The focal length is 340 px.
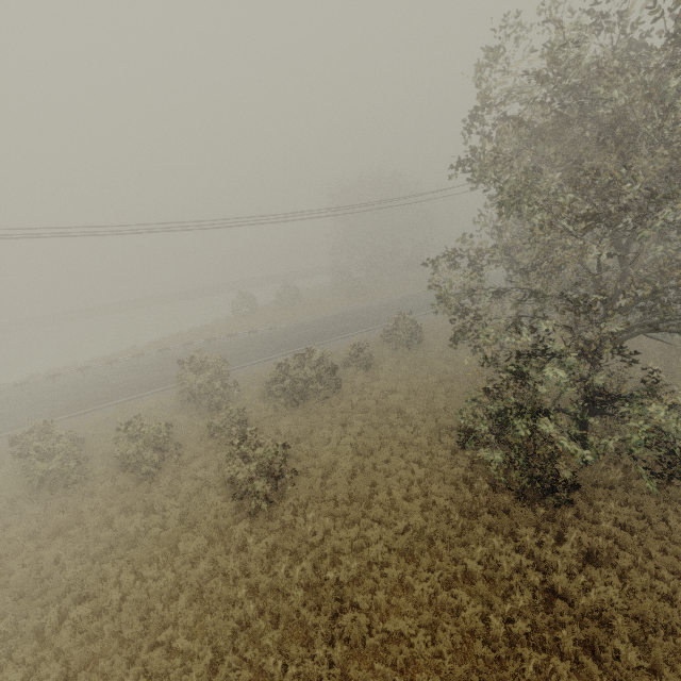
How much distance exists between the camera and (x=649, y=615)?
857 cm

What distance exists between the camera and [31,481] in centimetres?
1480

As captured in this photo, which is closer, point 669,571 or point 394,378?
point 669,571

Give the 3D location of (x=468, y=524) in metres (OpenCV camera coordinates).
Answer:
(4.48, 6.41, 11.89)

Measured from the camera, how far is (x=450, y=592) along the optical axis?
9.68 meters

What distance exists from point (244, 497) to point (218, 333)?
2401cm

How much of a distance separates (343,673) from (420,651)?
6.63 feet

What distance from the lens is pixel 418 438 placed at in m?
15.8

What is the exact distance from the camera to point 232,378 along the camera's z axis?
25109 millimetres

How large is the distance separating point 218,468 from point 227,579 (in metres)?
6.40

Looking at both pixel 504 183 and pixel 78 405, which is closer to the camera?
pixel 504 183

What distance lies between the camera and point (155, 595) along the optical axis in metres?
10.6

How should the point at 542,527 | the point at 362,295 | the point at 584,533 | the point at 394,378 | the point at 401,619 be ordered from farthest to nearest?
the point at 362,295 → the point at 394,378 → the point at 542,527 → the point at 584,533 → the point at 401,619

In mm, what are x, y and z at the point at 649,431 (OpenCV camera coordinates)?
(8489, 2499, 9352)

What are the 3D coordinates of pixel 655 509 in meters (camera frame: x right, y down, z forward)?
(10.58, 5.66, 11.42)

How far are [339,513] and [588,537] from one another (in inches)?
317

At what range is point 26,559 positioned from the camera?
12125 millimetres

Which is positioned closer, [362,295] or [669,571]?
[669,571]

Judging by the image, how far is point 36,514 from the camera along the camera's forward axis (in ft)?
47.3

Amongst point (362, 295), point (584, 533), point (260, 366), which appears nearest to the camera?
point (584, 533)

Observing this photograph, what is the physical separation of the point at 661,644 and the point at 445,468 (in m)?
7.22

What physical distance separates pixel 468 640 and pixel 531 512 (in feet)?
14.8
